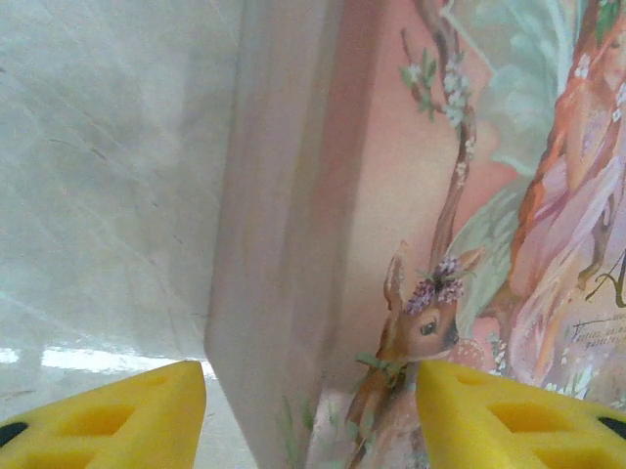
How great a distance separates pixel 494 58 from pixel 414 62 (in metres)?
0.021

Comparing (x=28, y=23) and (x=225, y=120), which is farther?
(x=225, y=120)

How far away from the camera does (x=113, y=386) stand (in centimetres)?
7.7

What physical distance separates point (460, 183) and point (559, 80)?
3.8cm

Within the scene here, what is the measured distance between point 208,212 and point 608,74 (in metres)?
0.130

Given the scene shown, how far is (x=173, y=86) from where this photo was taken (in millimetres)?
129

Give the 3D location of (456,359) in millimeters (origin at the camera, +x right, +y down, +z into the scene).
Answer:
(40, 33, 102)

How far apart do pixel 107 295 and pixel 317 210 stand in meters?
0.099

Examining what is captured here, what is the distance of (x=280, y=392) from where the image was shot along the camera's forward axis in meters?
0.096

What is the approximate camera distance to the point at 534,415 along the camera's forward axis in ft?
0.231

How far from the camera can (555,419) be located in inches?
2.59

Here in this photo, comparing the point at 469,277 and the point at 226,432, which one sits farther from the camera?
the point at 226,432

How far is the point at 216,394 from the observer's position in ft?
0.565

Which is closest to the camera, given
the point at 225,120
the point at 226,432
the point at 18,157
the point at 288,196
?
the point at 288,196

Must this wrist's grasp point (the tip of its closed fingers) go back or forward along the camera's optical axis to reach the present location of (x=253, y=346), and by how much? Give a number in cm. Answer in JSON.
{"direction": "forward", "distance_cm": 1.8}

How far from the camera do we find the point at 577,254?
0.120m

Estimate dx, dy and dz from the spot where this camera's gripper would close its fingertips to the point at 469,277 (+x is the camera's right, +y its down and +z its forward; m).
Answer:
(0.039, -0.025, 0.002)

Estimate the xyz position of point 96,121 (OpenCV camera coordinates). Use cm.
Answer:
(-6.7, -3.6, 12.2)

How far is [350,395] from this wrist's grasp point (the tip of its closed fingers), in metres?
0.011

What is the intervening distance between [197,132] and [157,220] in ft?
0.114

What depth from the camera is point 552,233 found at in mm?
108

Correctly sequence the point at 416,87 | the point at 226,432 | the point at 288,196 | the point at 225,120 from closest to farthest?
1. the point at 416,87
2. the point at 288,196
3. the point at 225,120
4. the point at 226,432

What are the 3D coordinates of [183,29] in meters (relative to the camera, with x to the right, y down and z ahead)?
(-0.041, -0.068, 0.126)

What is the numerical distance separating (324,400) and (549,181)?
80 mm

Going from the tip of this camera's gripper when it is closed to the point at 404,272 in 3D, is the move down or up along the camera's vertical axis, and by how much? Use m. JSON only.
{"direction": "up", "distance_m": 0.027}

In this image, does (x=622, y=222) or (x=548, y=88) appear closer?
(x=548, y=88)

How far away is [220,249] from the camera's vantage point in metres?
0.147
